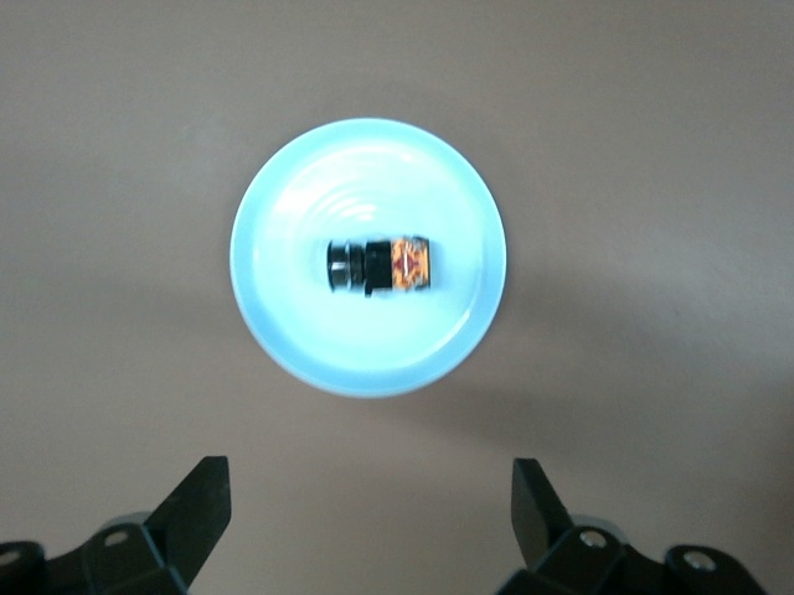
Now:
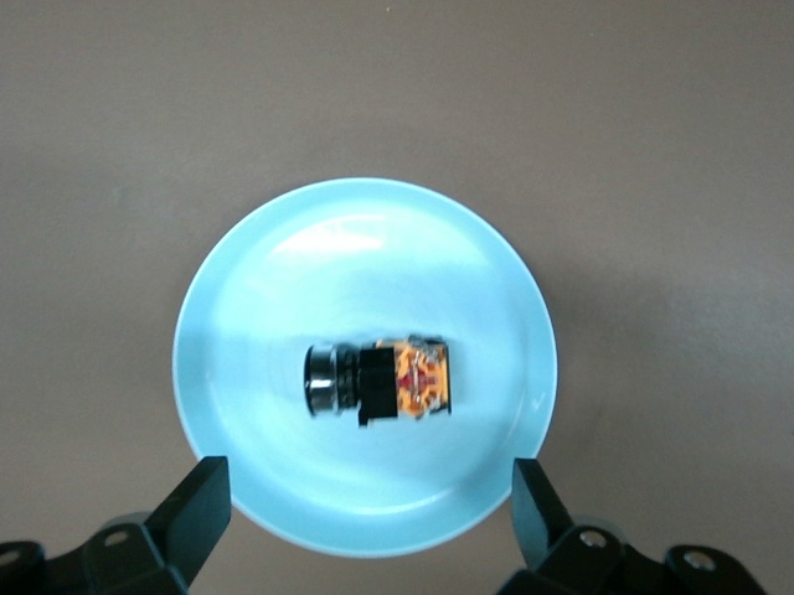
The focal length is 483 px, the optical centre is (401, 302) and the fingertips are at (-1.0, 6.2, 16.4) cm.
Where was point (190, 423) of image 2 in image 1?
[243, 300]
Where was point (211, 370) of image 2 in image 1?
[257, 260]
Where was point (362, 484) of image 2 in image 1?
[367, 340]
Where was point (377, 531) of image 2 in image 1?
[380, 375]
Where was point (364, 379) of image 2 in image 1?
[369, 264]
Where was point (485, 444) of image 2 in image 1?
[454, 312]
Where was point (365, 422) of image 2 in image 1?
[369, 292]
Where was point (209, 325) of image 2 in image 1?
[255, 228]
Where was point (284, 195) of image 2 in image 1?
[310, 131]
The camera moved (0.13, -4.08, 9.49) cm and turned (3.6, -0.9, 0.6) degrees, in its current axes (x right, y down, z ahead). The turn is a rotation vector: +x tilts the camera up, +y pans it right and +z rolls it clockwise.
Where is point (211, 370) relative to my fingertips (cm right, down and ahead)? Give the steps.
Match in image 1: (257, 260)
Lens distortion: small
With the camera's turn undone = (257, 260) rotated by (-3.6, 0.9, -0.6) degrees = (265, 292)
Shift in y = 292 - 370 = -78 px
Pixels from centre = 292 - 302 = -10 px
Depth = (focal length * move down - pixels from centre * move ahead) / shift = (483 * (-4.08) - (-10) * 9.49) / (-78) = (-1970.64 - (-94.9)) / (-78) = -1875.74 / (-78) = 24.0 cm
Right of the camera = (x - centre x) * depth / focal length = (211 - 401) * 24.0 / 483 = -9.4 cm
Down from the camera = (y - centre y) * depth / focal length = (370 - 302) * 24.0 / 483 = 3.4 cm
From the fingertips = (right, down, depth) - fingertips = (-9.4, 3.4, 24.0) - (-1.0, 6.2, 16.4) = (-8.4, -2.8, 7.6) cm
Would closing now pinch that exact spot? no
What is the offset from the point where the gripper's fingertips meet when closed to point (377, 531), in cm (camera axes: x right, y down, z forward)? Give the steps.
Match in image 1: (380, 375)
Lens distortion: small
With the camera's turn undone = (380, 375) rotated by (-3.6, 0.9, -0.6) degrees = (388, 407)
Shift in y = 407 - 531 = -124 px
Pixels from centre = 407 - 302 = 105 px
Depth = (focal length * move down - pixels from centre * move ahead) / shift = (483 * (-4.08) - 105 * 9.49) / (-124) = (-1970.64 - 996.45) / (-124) = -2967.09 / (-124) = 23.9 cm
Right of the camera = (x - centre x) * depth / focal length = (377 - 401) * 23.9 / 483 = -1.2 cm
Down from the camera = (y - centre y) * depth / focal length = (531 - 302) * 23.9 / 483 = 11.3 cm
From the fingertips = (right, down, depth) - fingertips = (-1.2, 11.3, 23.9) - (-1.0, 6.2, 16.4) = (-0.2, 5.1, 7.5) cm
Would closing now pinch that exact spot? no
